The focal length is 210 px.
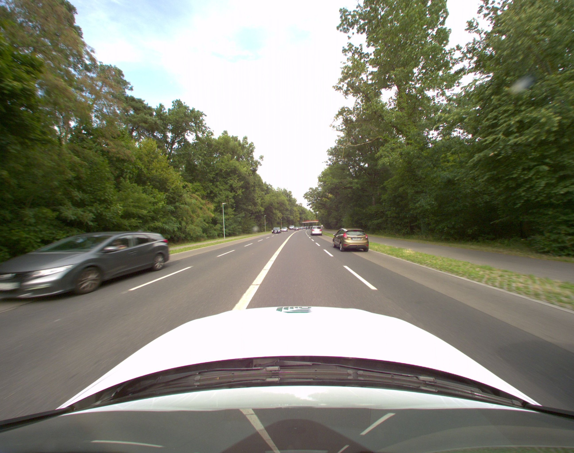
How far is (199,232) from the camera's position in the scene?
2548 cm

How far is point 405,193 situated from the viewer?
24.0 meters

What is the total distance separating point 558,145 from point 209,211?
31.7m

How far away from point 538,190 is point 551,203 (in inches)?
97.5

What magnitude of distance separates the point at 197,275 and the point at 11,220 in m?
11.8

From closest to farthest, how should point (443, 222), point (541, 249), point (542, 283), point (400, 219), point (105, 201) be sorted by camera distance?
point (542, 283) < point (541, 249) < point (105, 201) < point (443, 222) < point (400, 219)

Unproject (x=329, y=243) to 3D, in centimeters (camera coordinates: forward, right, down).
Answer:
(1985, 359, 163)

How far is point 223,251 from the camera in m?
13.7

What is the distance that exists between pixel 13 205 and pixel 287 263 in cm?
1500

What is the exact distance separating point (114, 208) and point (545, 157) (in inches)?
905

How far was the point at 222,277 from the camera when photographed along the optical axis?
6.53 metres

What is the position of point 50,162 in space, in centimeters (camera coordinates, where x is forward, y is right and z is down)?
(1050, -1177, -301)

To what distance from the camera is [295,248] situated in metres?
14.9

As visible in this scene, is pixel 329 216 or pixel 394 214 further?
pixel 329 216

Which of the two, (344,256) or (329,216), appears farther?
(329,216)

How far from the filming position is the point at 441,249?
12703 millimetres

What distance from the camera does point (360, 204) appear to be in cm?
5298

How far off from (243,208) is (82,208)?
3380cm

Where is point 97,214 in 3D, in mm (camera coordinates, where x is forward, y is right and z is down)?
(13602, -12281, -674)

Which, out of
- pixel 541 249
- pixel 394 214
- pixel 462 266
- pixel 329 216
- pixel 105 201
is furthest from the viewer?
pixel 329 216

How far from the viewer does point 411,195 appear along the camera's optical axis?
71.9 ft

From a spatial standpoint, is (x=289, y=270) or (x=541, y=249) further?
(x=541, y=249)

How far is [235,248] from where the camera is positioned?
15271 mm
